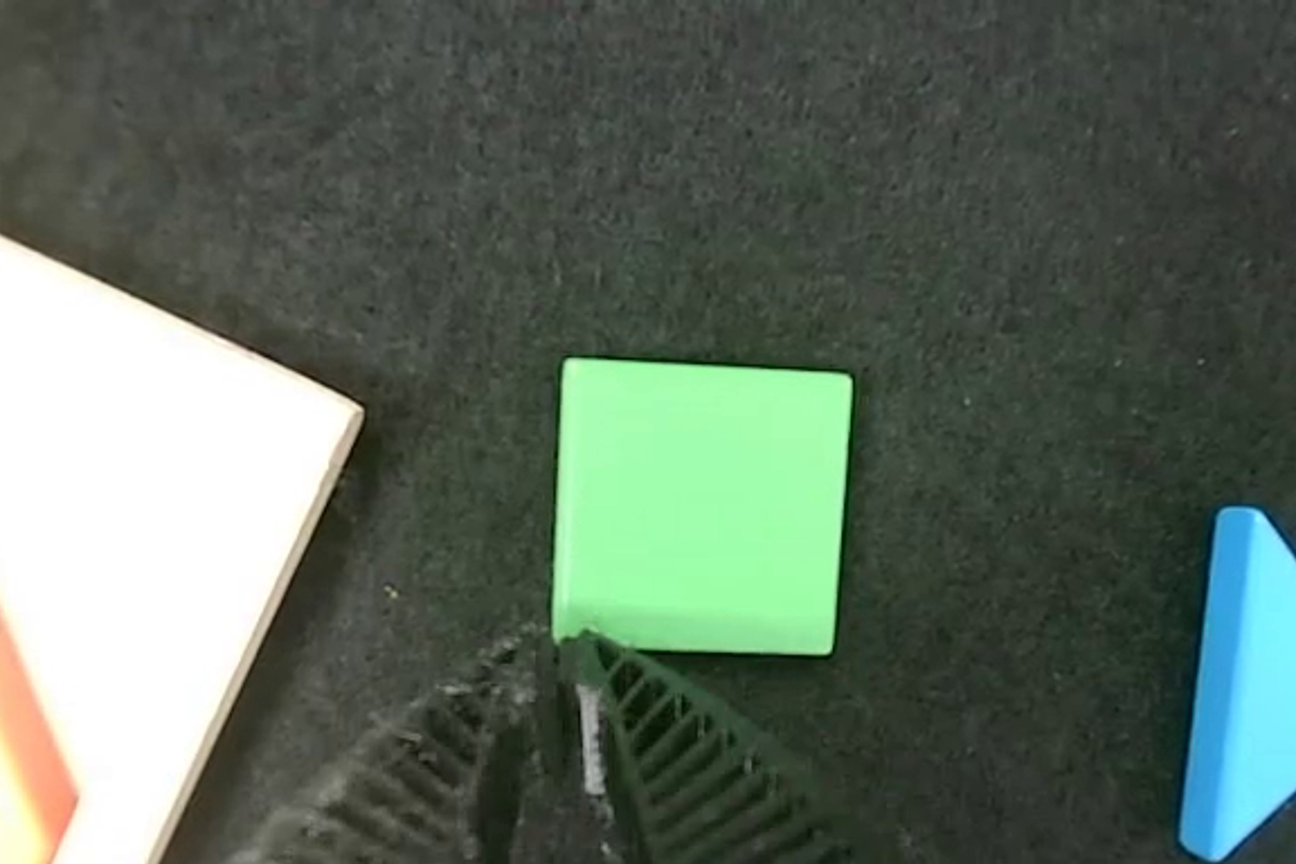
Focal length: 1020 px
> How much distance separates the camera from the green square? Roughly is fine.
128 millimeters
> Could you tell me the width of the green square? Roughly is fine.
37 millimeters
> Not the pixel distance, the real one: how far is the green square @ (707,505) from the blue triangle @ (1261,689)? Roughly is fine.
78 millimeters
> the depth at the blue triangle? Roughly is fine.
136 millimeters
